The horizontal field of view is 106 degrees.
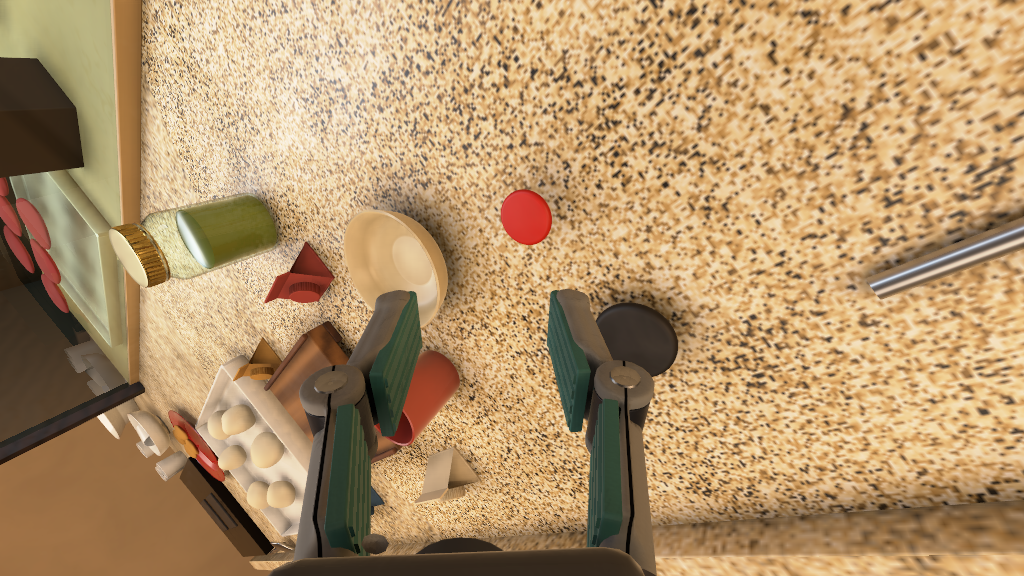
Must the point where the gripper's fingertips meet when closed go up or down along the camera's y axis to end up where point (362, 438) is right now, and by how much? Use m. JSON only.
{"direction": "down", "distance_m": 0.018}

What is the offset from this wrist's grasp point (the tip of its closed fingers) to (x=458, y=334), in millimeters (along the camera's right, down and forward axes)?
(-42, 27, 242)

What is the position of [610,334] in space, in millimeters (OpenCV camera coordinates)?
(66, 31, 263)

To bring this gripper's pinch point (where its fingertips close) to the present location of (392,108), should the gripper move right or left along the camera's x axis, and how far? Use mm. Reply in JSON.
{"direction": "left", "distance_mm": 84}

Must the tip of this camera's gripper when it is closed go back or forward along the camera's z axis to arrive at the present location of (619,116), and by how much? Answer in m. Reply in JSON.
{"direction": "forward", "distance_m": 0.091}

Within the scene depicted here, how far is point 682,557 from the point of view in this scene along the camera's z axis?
0.305 metres

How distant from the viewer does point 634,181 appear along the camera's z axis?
23.6 cm

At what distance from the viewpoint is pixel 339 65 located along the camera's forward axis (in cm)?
31.4

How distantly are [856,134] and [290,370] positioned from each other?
0.611 m

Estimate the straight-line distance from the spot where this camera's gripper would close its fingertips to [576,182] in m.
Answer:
0.157

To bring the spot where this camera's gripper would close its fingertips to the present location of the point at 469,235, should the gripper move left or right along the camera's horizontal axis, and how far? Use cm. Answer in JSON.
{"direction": "left", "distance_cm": 2.5}

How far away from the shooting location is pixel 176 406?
3.775 ft

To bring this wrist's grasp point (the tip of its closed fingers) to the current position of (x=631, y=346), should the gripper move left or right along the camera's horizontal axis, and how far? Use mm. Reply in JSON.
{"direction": "right", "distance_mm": 89}

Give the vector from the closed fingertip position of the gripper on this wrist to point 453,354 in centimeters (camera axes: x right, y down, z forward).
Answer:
(-4.9, 4.9, 25.8)

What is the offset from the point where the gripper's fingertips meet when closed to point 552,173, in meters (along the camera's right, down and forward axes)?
(0.037, -0.094, 0.126)

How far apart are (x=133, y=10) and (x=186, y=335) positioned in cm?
62.7

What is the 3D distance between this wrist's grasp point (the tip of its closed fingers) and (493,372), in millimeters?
247

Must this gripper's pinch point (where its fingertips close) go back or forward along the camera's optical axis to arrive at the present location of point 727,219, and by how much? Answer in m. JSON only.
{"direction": "forward", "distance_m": 0.084}

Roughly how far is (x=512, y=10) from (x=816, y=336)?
0.844 ft

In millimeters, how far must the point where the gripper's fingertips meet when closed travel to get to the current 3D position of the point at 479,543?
100
